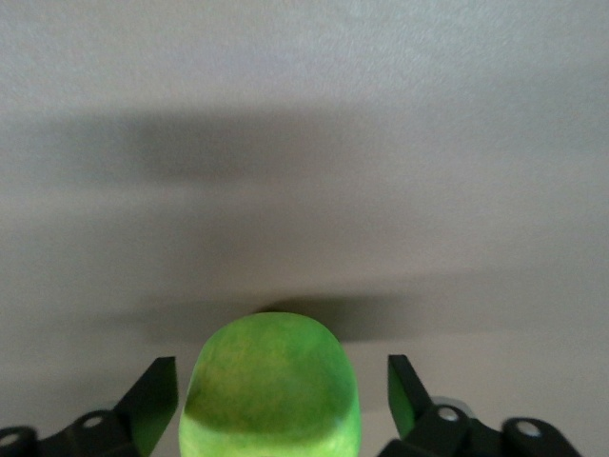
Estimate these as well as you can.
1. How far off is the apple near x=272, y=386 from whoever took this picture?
About 5.2 inches
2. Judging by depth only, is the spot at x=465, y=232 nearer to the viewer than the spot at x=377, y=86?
No
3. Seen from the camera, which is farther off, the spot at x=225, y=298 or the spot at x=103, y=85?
The spot at x=225, y=298
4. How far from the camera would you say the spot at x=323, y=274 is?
About 7.1 inches
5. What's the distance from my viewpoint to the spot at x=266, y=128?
About 6.1 inches
